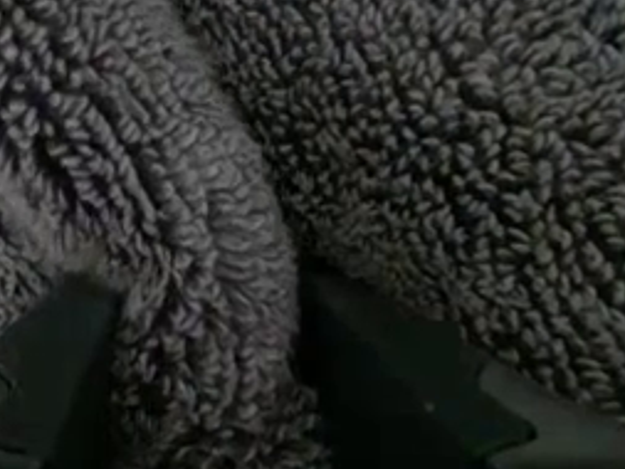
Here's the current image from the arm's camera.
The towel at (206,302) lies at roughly 91 mm from the camera.
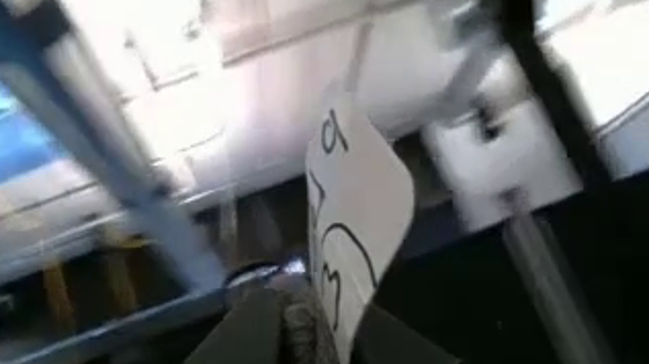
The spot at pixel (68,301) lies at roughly 3358 mm from the camera.
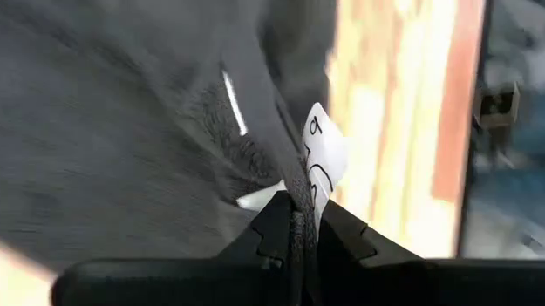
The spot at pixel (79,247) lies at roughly 188 mm from the camera.
